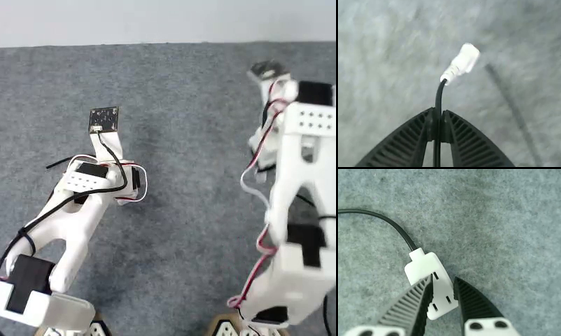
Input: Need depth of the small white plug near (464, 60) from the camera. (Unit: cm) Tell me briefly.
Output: Looks like 20 cm.
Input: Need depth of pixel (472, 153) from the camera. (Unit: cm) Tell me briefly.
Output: Looks like 9 cm.
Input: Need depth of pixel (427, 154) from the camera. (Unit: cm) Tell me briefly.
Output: Looks like 25 cm.
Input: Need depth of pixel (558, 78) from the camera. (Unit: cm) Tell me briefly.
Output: Looks like 21 cm.
